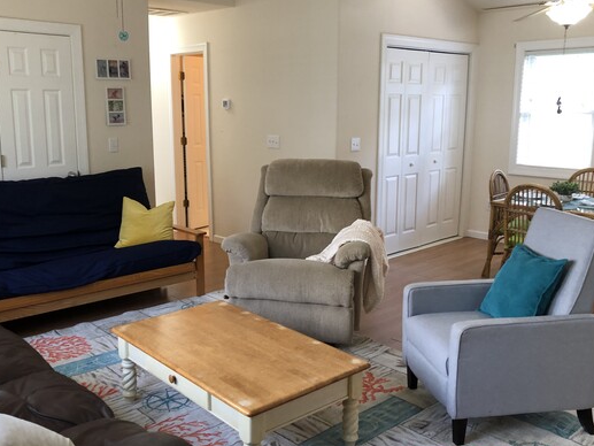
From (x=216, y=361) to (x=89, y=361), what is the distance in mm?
1239

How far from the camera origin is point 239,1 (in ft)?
18.5

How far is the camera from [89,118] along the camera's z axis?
186 inches

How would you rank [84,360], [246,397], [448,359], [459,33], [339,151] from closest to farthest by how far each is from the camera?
[246,397], [448,359], [84,360], [339,151], [459,33]

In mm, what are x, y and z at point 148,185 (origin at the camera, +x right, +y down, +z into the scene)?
(-1286, -324, 5212)

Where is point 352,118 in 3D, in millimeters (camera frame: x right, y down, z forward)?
(462, -874, 5111)

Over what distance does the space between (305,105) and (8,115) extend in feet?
7.71

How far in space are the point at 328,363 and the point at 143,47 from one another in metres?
3.51

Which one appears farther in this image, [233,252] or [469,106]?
[469,106]

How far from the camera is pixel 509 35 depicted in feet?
20.0

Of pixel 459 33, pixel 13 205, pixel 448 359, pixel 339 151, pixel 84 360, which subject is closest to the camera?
pixel 448 359

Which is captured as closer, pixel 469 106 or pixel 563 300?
pixel 563 300

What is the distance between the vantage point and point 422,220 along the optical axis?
6114mm

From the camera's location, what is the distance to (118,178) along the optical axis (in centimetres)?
468

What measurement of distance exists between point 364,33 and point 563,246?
2929 mm

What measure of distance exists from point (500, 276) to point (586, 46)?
368 cm

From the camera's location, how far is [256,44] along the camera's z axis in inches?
218

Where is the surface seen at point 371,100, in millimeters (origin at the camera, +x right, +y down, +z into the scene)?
(642, -1055, 5251)

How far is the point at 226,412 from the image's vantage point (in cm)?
223

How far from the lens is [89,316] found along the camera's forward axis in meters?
4.12

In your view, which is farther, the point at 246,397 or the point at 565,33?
the point at 565,33

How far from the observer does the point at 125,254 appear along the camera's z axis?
13.4ft

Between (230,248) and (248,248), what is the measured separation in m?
0.12
